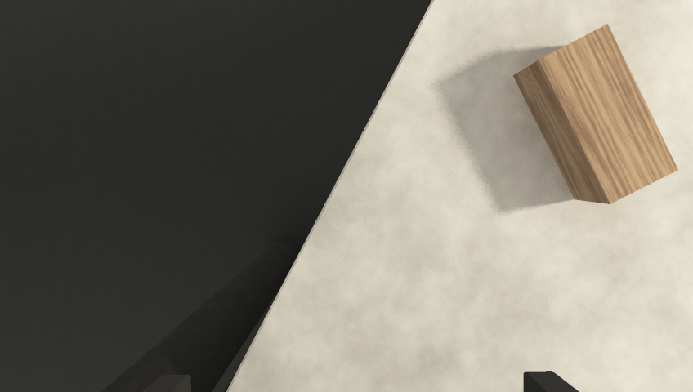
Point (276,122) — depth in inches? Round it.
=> It's about 45 inches away.
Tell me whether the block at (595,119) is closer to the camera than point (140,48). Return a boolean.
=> True
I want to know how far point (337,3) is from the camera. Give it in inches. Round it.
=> Approximately 44 inches.
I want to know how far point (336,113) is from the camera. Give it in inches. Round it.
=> 45 inches or so.
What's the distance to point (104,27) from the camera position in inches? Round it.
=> The camera is 45 inches from point (104,27).
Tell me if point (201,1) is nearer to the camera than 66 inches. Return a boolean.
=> True
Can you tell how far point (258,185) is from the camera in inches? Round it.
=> It's 46 inches away.
